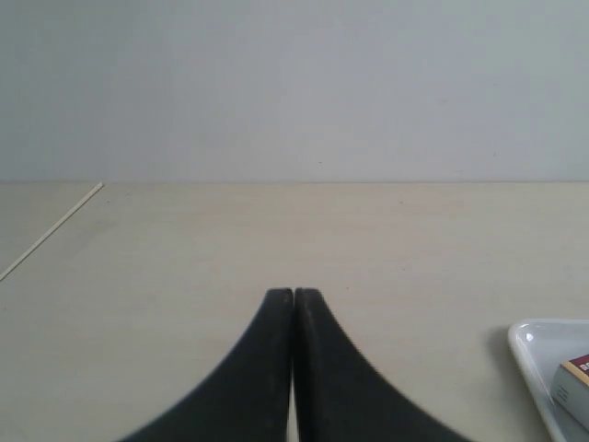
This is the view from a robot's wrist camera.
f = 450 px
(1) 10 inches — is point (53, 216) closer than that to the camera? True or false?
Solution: false
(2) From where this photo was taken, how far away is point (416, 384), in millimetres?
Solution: 348 millimetres
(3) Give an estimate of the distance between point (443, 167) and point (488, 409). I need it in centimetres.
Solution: 39.9 centimetres
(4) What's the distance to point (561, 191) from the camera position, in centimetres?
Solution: 63.5 centimetres
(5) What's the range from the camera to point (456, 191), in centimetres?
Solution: 64.5 centimetres
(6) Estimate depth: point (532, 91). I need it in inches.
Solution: 23.5 inches
